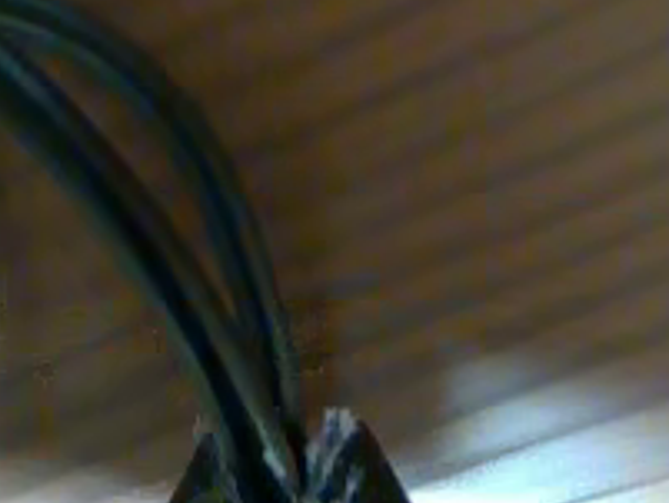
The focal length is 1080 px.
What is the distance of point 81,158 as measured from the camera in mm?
96

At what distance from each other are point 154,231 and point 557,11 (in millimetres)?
41

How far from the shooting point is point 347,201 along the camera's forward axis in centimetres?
10.0

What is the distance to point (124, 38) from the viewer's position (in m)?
0.095

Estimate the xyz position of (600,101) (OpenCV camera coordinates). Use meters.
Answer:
(0.024, -0.014, 0.098)

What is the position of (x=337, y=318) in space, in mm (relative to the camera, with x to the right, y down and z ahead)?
(0, 6, 103)

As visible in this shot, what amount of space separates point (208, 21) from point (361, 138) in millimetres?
17

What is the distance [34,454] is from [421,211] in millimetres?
45

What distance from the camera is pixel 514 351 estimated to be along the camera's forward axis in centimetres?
10.4

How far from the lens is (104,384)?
105 millimetres

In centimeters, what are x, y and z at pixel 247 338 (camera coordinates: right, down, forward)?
(-0.8, 0.8, 10.1)

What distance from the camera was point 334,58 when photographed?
0.315ft

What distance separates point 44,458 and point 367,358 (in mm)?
33

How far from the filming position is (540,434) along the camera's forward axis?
0.107 m

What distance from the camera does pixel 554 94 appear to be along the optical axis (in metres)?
0.097

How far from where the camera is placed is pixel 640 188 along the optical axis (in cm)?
10.0
